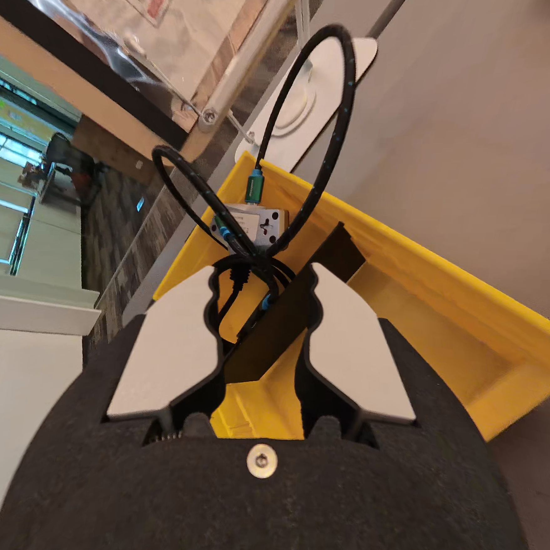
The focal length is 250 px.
Let me know the depth of the switch at (257, 224). Use centimeters. Reply in plain English. The switch at (257, 224) has a depth from the camera of 25.3 cm.
From where this photo was taken, how far away is pixel (0, 512) in centimeters? Reply in plain English. In camera coordinates, pixel (0, 512) has a depth of 4.2 cm.
the black divider at (277, 335) further than 50 cm from cam
True or false? false
